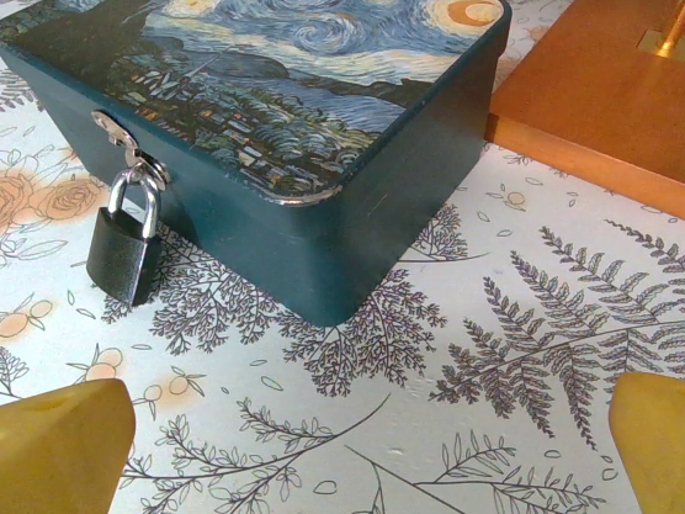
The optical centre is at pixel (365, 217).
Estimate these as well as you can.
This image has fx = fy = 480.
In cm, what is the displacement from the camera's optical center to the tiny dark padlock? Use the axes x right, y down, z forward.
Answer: (-9.0, 1.0, 17.8)
